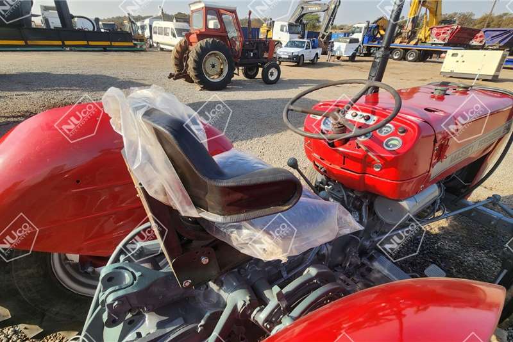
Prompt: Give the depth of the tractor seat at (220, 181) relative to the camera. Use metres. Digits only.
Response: 0.882

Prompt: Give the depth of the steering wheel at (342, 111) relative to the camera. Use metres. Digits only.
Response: 1.327

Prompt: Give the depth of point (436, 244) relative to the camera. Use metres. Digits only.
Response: 2.167

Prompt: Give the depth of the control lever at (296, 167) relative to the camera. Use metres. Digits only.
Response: 1.572

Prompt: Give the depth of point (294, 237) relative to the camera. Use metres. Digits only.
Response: 1.089

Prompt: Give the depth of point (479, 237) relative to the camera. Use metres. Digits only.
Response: 2.257

